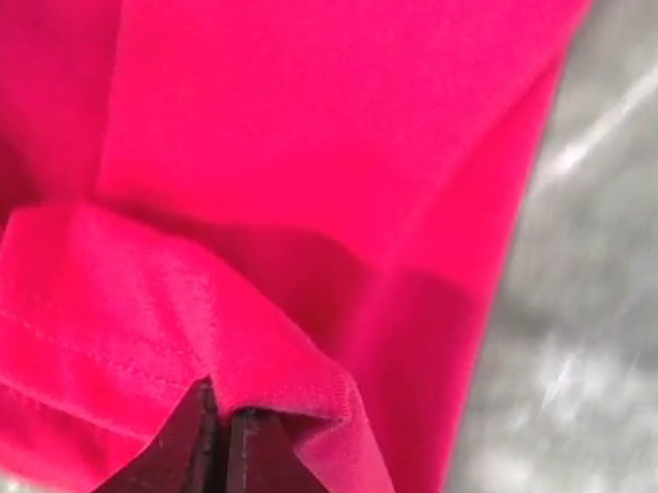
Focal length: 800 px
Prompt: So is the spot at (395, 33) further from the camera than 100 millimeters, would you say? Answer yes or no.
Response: yes

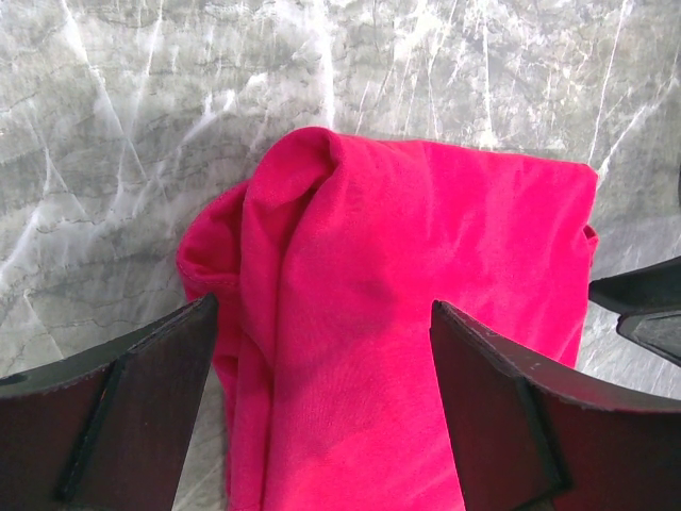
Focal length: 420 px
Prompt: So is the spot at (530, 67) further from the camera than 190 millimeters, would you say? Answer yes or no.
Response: yes

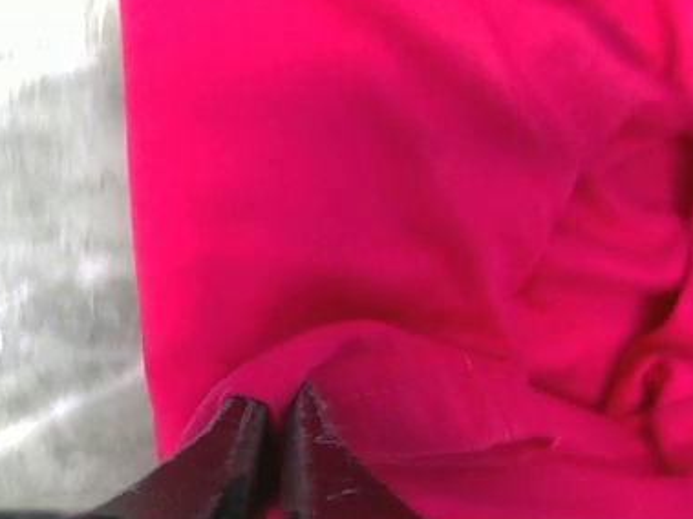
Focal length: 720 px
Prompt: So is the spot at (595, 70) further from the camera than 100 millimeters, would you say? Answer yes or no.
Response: yes

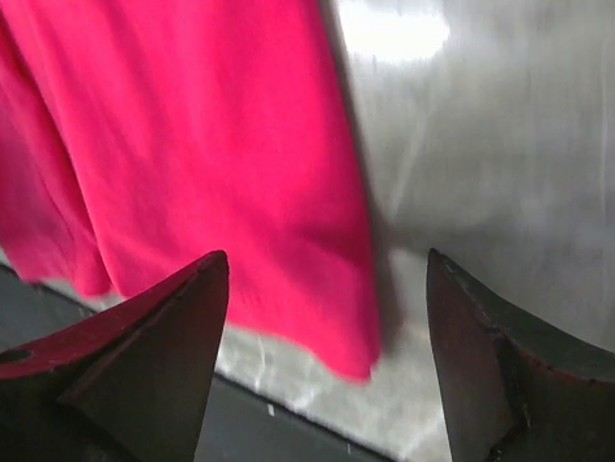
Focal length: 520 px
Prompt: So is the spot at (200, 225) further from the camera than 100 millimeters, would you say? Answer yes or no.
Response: yes

